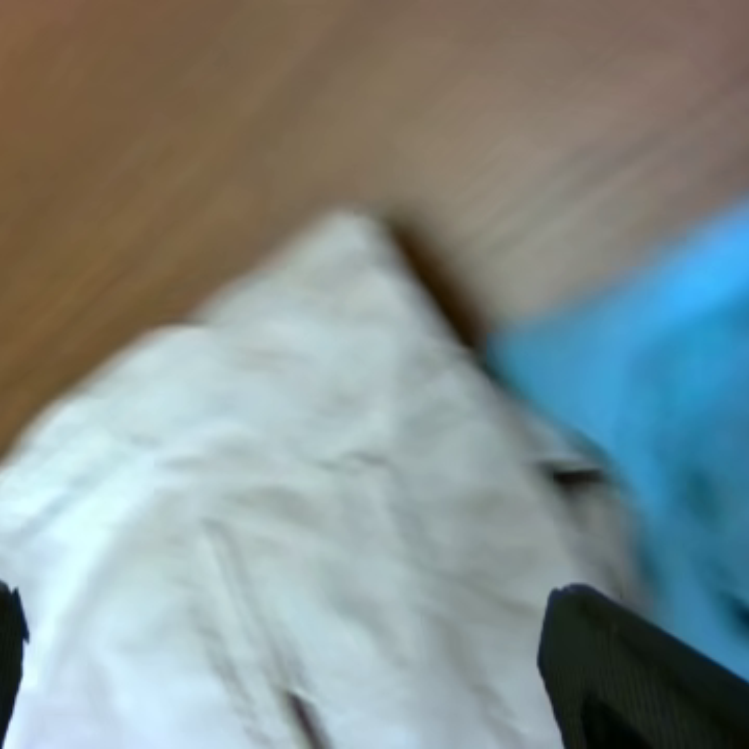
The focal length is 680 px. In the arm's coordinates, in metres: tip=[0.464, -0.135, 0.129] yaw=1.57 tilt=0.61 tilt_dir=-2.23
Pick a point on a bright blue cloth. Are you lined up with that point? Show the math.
Bright blue cloth: pixel (747, 373)
Going straight down, the gripper lands at: (484, 460)
Gap right in the picture ≈ 0.065 m
Gap up in the picture ≈ 0.030 m
Picture right, in the arm's axes = (cos(yaw), sin(yaw)) = (cos(1.57), sin(1.57)) = (0.001, 1.000)
Picture up, in the arm's axes = (-sin(yaw), cos(yaw)) = (-1.000, 0.001)
Move = gap right × picture right + gap up × picture up = 0.065 × (0.001, 1.000) + 0.030 × (-1.000, 0.001) = (-0.030, 0.065) m
New position = tip + move = (0.464, -0.135) + (-0.030, 0.065) = (0.434, -0.070) m
Length of the move = √((-0.030)² + 0.065²) = 0.072 m
Lined up (within 0.02 m)? 0.072 ≥ 0.02, so no
